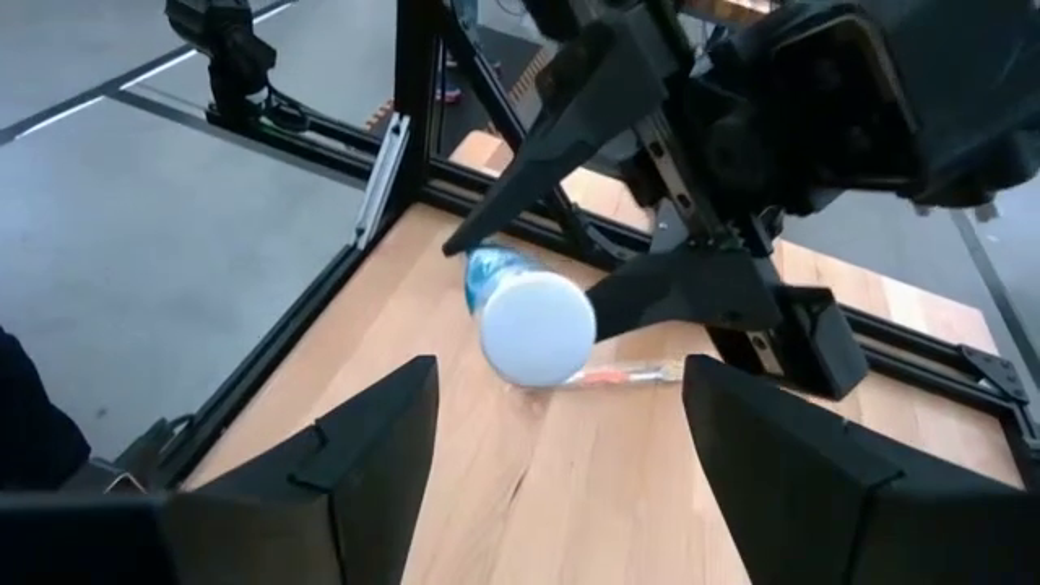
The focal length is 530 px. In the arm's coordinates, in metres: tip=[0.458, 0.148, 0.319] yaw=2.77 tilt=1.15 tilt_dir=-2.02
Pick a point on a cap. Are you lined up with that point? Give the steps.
Cap: pixel (540, 330)
Spot straight below the gripper: (568, 378)
Gap right in the picture: about -0.009 m
Gap up in the picture: about 0.001 m
Picture right, in the arm's axes = (cos(yaw), sin(yaw)) = (cos(2.77), sin(2.77)) = (-0.932, 0.363)
Picture up, in the arm's axes = (-sin(yaw), cos(yaw)) = (-0.363, -0.932)
Move = gap right * picture right + gap up * picture up = -0.009 * (-0.932, 0.363) + 0.001 * (-0.363, -0.932) = (0.008, -0.004) m
New position = tip + move = (0.458, 0.148) + (0.008, -0.004) = (0.466, 0.144) m
Length of the move = sqrt(0.008^2 + (-0.004)^2) = 0.009 m
Lined up (within 0.02 m)? 0.009 < 0.02, so yes
